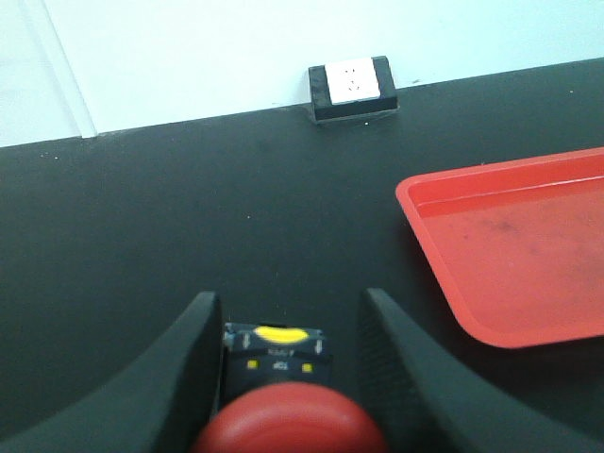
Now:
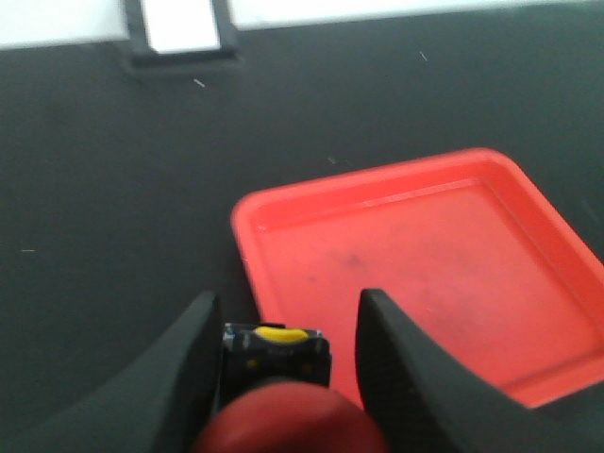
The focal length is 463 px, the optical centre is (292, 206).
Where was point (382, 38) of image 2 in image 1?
[528, 82]
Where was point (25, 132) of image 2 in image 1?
[243, 158]
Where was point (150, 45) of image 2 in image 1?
[328, 99]
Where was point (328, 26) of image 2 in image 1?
[476, 80]
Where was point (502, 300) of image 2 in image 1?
out of view
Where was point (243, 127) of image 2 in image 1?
[401, 147]
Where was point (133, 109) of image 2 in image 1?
[316, 141]
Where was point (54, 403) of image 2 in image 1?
[263, 303]
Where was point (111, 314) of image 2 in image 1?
[303, 256]
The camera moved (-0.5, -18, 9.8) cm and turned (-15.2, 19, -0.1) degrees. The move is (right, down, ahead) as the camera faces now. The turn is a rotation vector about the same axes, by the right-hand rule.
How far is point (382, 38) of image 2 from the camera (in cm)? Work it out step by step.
In image 1: (528, 82)
Lens distortion: small
Corrected for the turn = (528, 82) rotated by (15.2, -19, 0.1) degrees = (371, -41)
Shift in y = -41 - 38 = -79 px
Pixels from centre = -41 - 206 = -247 px
Depth = (focal length * move down - pixels from centre * move ahead) / shift = (463 * (-18) - (-247) * 9.8) / (-79) = (-8334 - (-2420.6)) / (-79) = -5913.4 / (-79) = 74.9 cm
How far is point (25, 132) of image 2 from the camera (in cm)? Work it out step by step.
In image 1: (243, 158)
Lens distortion: small
Corrected for the turn = (243, 158) rotated by (15.2, -19, 0.1) degrees = (65, 14)
Shift in y = 14 - 132 = -118 px
Pixels from centre = 14 - 206 = -192 px
Depth = (focal length * move down - pixels from centre * move ahead) / shift = (463 * (-18) - (-192) * 9.8) / (-118) = (-8334 - (-1881.6)) / (-118) = -6452.4 / (-118) = 54.7 cm
